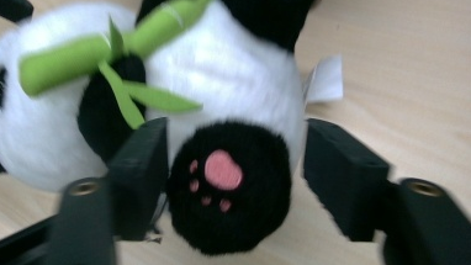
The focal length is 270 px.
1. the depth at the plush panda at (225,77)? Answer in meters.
Somewhere near 0.132 m.
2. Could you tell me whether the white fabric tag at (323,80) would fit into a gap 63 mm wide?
Yes
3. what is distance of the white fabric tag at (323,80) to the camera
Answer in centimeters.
It's about 24.6 cm away.
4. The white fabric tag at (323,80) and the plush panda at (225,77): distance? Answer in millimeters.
I'd say 149 mm.
